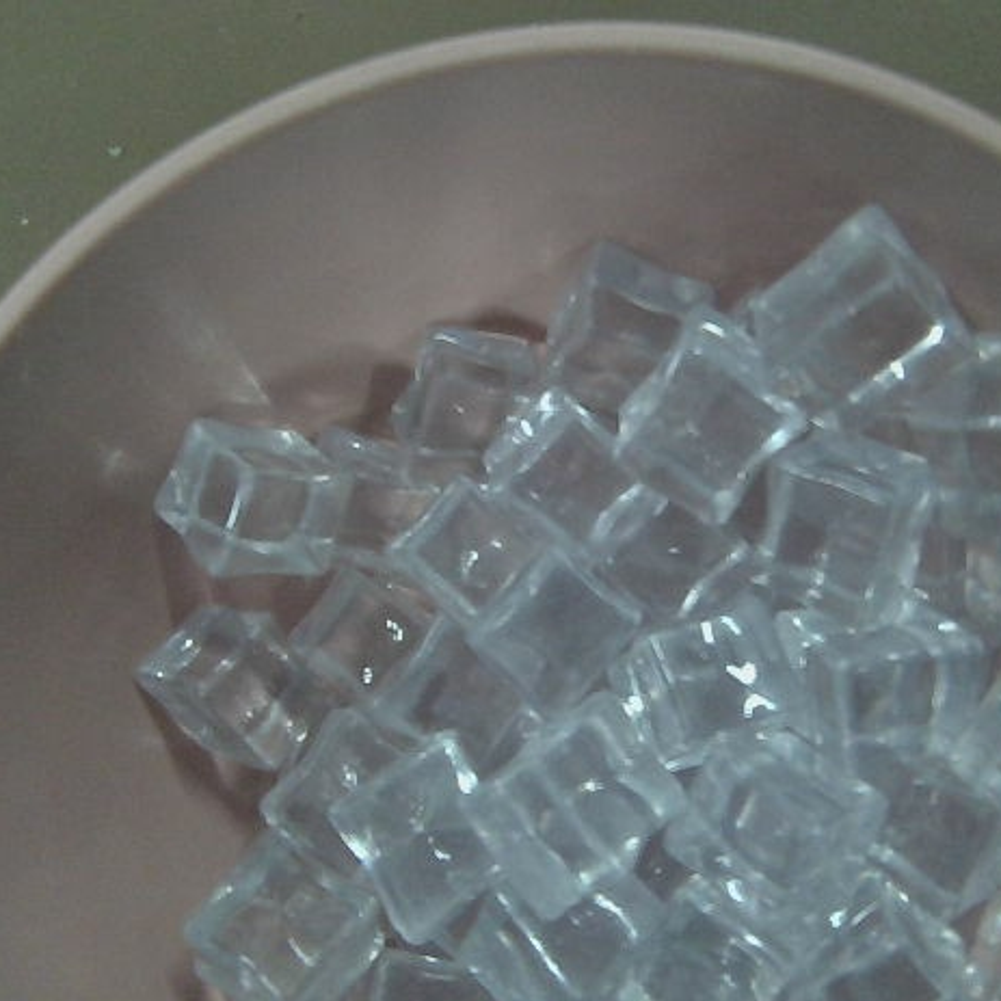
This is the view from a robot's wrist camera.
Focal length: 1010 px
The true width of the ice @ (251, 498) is 1.1 inches.
